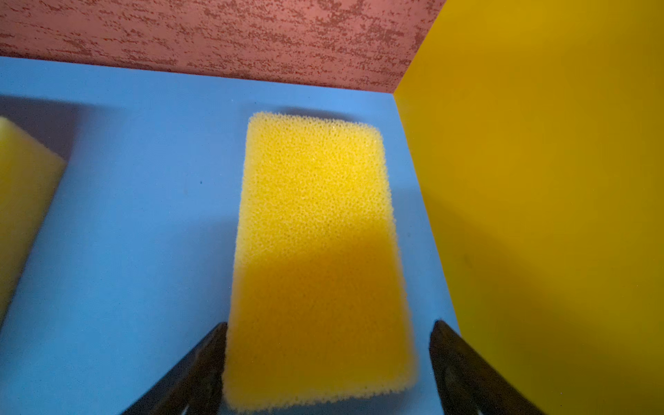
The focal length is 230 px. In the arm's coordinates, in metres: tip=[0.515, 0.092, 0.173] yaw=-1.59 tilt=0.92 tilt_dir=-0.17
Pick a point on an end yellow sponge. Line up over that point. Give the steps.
End yellow sponge: at (315, 233)
Where the gripper would land: (325, 335)
Offset right in the image ≈ -0.007 m
Offset up in the image ≈ 0.035 m
Image right, in the arm's axes = (cos(yaw), sin(yaw)) = (cos(-1.59), sin(-1.59)) = (-0.019, -1.000)
Image up, in the arm's axes = (-sin(yaw), cos(yaw)) = (1.000, -0.019)
Move = offset right × image right + offset up × image up = -0.007 × (-0.019, -1.000) + 0.035 × (1.000, -0.019) = (0.035, 0.006) m
New position = tip + move = (0.515, 0.092) + (0.035, 0.006) = (0.550, 0.098) m
Distance to move = √(0.035² + 0.006²) = 0.036 m
Lined up already (within 0.02 m)? 0.036 ≥ 0.02, so no
